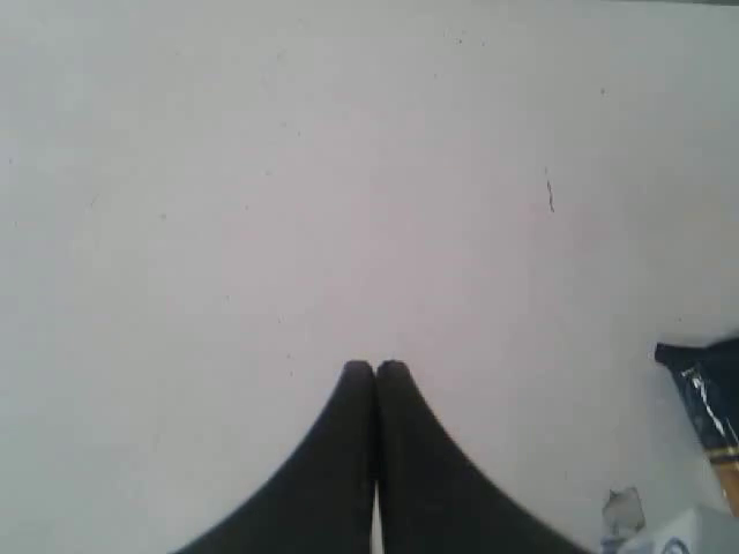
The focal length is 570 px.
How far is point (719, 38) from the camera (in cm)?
52.4
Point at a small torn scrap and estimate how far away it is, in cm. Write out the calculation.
Position in the image: (625, 522)
Edge pixels: (603, 520), (644, 520)
Apparent size = 644 - 603 = 41 px
Actual size: about 2.1 cm
Depth = focal length * actual size / apparent size = 570 * 2.1 / 41 = 29.2 cm
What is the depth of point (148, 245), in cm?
39.9
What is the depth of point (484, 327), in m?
0.355
